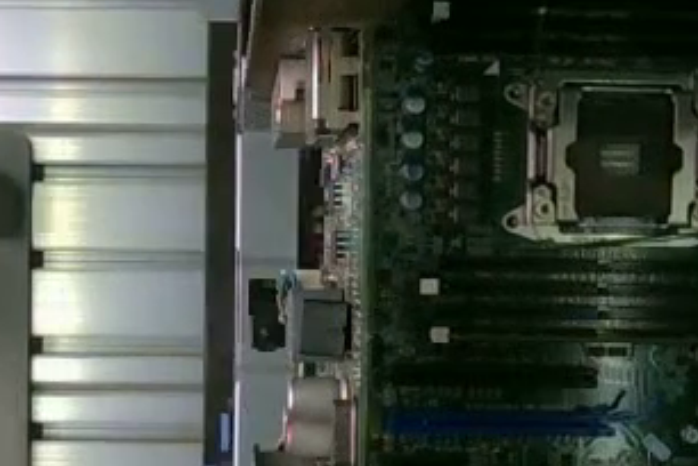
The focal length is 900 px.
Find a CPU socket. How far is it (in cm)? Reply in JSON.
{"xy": [623, 145], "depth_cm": 38.9}
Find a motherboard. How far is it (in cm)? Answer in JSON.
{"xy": [632, 236], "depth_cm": 39.0}
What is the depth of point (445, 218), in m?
0.392
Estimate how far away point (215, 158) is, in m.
0.394
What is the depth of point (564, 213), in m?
0.387
